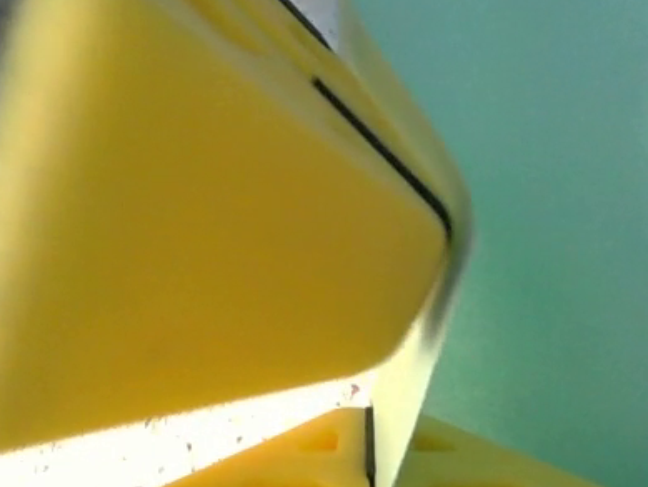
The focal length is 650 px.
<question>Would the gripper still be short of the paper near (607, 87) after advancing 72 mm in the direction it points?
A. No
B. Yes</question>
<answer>A</answer>
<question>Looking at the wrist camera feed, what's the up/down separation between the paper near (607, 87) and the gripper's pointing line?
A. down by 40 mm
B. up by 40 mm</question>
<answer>B</answer>
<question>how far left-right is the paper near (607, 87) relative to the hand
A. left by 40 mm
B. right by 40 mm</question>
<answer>B</answer>
